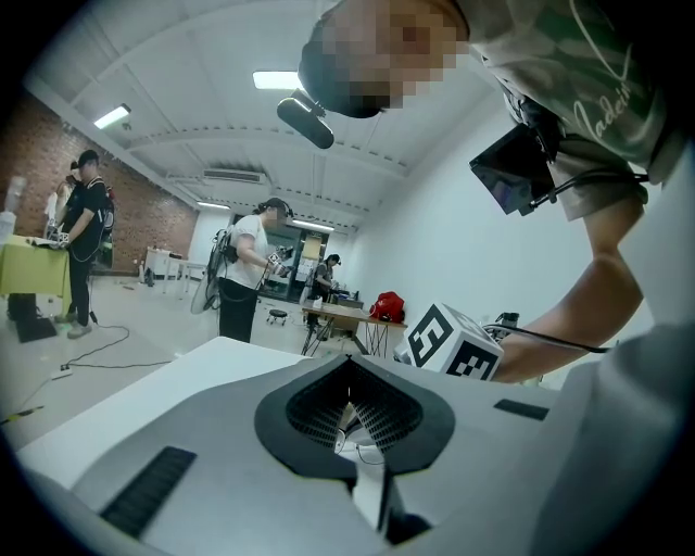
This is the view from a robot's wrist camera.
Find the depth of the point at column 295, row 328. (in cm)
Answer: 293.8 cm
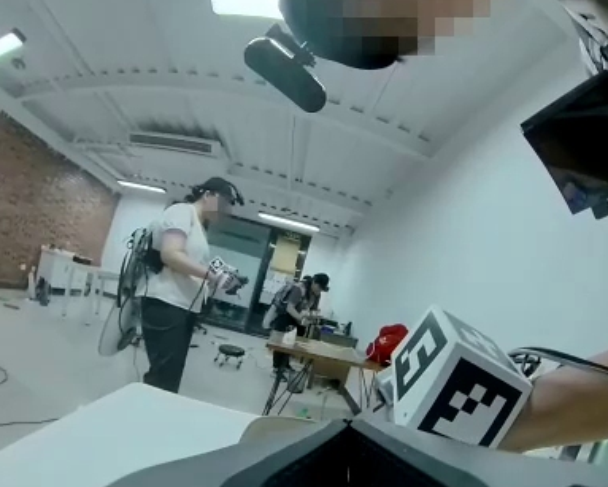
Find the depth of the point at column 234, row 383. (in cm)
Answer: 228.4 cm
